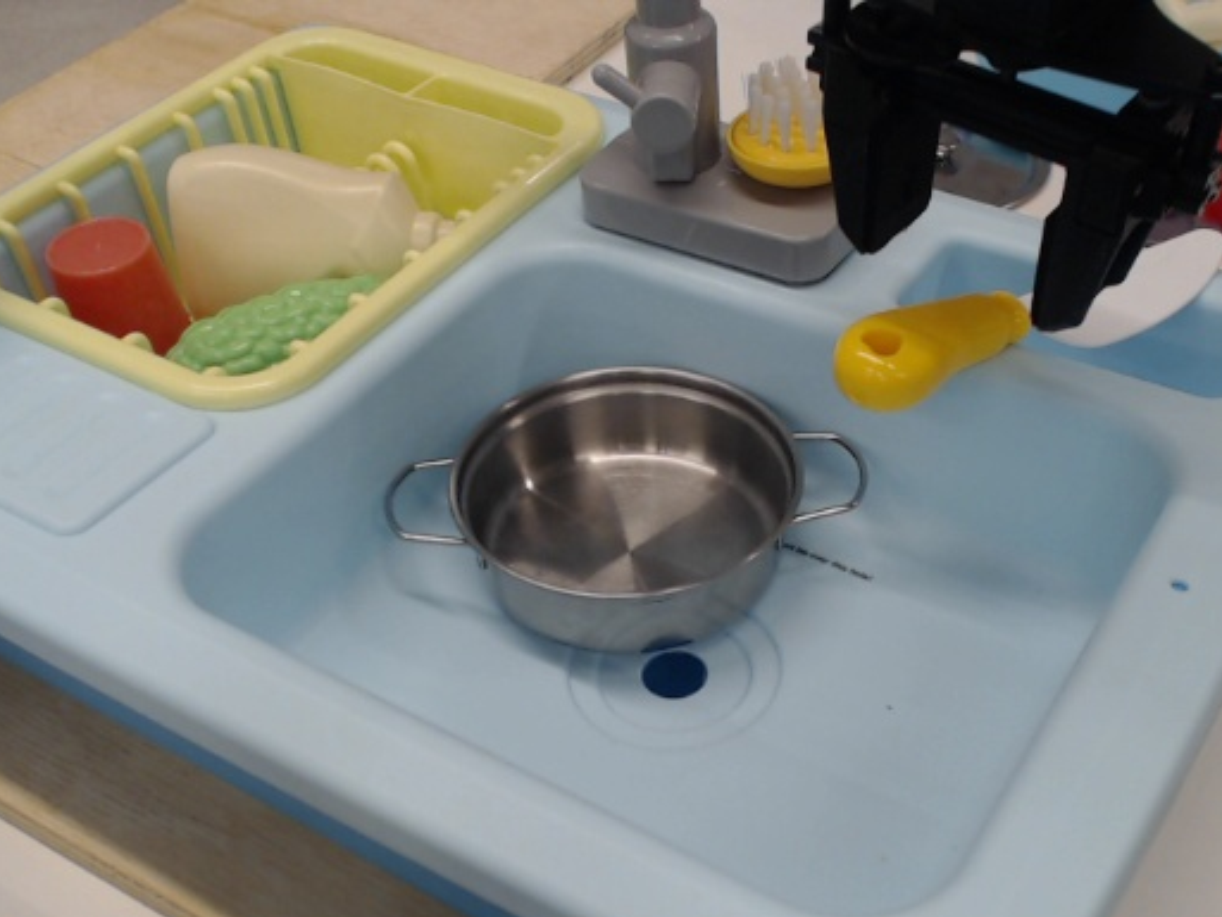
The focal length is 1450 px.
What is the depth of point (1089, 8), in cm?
29.8
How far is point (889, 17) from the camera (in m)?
0.326
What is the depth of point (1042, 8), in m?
0.287
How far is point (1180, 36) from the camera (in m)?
0.295
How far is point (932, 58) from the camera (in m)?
0.328
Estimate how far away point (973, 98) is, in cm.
32.0
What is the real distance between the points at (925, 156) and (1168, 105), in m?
0.073
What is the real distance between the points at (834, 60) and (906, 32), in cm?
1.9
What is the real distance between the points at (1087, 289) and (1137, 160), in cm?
3.4
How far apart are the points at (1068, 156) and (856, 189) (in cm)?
5.4
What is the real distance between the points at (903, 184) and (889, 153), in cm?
1.5
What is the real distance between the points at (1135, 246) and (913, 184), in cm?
5.8
